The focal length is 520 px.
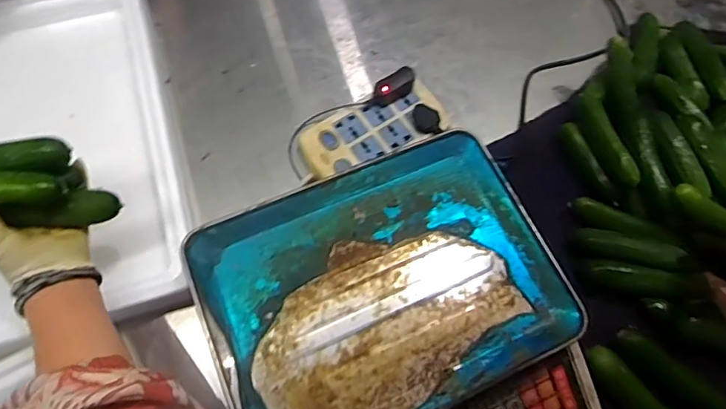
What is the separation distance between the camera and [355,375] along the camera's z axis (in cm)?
47.9

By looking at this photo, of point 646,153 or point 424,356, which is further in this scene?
point 646,153

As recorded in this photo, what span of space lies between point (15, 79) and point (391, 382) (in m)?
0.589

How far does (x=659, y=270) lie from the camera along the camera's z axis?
57.2cm

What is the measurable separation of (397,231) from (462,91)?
0.274 metres

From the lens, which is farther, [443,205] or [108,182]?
[108,182]

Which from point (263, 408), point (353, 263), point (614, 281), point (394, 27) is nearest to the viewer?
point (263, 408)

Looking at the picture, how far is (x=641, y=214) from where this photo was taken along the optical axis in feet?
2.073

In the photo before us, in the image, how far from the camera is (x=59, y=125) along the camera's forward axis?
645 millimetres

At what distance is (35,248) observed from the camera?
0.460 metres

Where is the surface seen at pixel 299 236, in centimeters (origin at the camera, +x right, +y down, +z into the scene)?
(-6.3, 3.1, 52.2)

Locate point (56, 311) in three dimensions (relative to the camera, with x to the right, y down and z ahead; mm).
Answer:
(-252, 87, 429)

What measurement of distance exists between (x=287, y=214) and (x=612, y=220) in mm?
377

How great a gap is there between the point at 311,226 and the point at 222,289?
10.4 centimetres

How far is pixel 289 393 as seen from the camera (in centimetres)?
47.0

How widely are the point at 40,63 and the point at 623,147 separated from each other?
74.0 cm

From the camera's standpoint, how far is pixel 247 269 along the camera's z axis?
1.654 ft

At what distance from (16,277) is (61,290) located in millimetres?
41

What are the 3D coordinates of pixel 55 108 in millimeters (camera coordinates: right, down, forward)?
(-393, -123, 650)

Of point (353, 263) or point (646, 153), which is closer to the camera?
point (353, 263)

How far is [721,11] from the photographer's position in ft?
2.612

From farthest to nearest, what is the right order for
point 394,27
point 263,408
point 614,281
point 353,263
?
point 394,27 > point 614,281 > point 353,263 > point 263,408

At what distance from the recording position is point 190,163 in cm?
68.8
